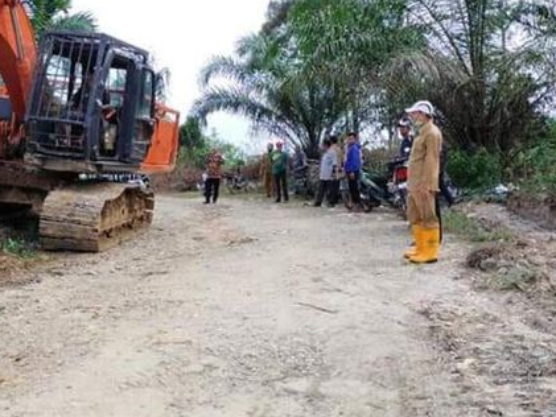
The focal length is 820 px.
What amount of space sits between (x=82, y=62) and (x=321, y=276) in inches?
163

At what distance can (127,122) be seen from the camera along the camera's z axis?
10451 mm

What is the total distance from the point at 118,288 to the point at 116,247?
3.00 meters

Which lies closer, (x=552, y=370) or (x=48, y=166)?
(x=552, y=370)

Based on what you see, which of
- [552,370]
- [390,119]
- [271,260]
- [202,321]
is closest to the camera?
[552,370]

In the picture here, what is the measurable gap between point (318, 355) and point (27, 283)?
3.43 m

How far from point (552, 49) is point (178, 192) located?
48.2 feet

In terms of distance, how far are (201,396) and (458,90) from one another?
525 inches

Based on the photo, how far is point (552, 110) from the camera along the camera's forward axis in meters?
17.2

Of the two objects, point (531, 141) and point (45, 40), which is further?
point (531, 141)

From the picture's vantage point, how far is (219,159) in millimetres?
20157

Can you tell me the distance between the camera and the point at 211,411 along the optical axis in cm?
411

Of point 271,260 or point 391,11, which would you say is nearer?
point 271,260

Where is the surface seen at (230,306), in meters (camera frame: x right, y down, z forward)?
(-0.37, 0.75, 6.32)

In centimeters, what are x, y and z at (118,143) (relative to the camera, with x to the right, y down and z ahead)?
(-205, -84, 1041)

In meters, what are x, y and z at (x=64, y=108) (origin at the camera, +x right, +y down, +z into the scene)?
(-2.57, -1.20, 9.71)

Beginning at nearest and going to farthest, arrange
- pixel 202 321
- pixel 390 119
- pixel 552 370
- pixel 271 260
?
pixel 552 370 → pixel 202 321 → pixel 271 260 → pixel 390 119

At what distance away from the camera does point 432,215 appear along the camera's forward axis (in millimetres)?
8544

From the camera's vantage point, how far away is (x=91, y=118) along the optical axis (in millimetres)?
9496

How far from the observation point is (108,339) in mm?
5305

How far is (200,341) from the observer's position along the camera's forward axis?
5.30 m

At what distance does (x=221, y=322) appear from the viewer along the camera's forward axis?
580 centimetres

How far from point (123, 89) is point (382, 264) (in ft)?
13.6
